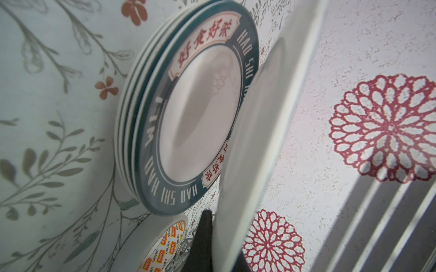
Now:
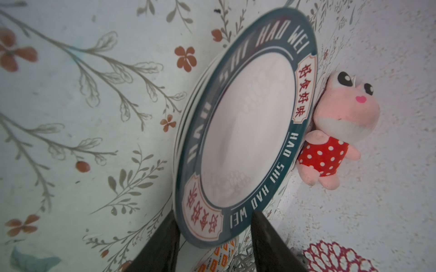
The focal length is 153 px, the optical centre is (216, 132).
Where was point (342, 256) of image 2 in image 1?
[267, 218]
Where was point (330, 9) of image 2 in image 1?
[268, 10]
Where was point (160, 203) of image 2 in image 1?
[94, 195]
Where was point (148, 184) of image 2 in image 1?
[75, 170]
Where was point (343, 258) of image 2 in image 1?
[268, 220]
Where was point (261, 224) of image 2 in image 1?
on the gripper
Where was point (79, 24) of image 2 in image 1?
out of view
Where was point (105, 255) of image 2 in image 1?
out of view
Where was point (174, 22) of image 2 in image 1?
out of view
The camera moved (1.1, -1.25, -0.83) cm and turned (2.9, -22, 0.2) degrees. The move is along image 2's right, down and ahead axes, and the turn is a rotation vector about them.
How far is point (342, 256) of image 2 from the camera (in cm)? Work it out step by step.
Same point in image 1: (267, 218)
Lens distortion: small, but non-square pixels can throw off triangulation
Depth ≈ 32.3 cm
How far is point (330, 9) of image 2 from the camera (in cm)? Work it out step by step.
Same point in image 1: (268, 10)
Lens distortion: small, but non-square pixels can throw off triangulation
Depth ≈ 21.4 cm
